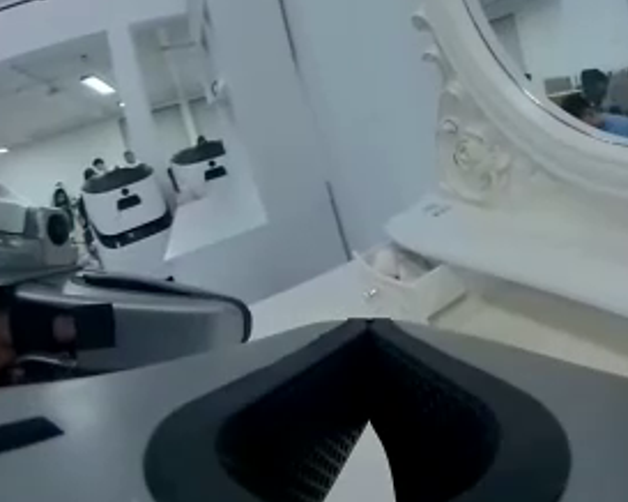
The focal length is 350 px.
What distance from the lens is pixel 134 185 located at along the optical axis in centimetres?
227.6

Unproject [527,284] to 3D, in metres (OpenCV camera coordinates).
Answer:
(0.218, 0.045, 0.329)

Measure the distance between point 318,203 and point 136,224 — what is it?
1.611 metres

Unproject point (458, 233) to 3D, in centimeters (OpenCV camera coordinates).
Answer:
(20.0, -1.8, 46.4)

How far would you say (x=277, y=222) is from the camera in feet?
4.071

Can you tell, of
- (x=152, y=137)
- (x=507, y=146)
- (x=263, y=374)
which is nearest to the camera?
(x=263, y=374)

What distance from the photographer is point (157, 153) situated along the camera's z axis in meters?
2.931

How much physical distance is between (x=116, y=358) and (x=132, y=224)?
8.017 ft

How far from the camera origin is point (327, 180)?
123.6cm

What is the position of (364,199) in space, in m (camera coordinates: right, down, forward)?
(0.145, -0.147, 1.005)

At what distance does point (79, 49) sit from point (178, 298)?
389.4 cm

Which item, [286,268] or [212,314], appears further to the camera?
[286,268]

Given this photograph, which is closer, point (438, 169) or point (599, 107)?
point (599, 107)

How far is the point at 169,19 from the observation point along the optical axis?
2.672 metres

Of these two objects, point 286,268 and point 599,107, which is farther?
point 286,268

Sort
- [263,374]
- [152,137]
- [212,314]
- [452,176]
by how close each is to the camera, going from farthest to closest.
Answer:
[152,137] → [452,176] → [212,314] → [263,374]

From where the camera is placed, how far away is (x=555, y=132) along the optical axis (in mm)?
323

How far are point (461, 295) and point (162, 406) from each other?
458mm

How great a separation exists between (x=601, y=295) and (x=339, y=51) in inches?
31.02

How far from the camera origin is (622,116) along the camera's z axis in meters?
0.261

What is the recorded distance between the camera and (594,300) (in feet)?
0.853

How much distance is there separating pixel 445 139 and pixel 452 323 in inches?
11.27

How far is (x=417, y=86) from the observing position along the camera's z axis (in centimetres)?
54.5
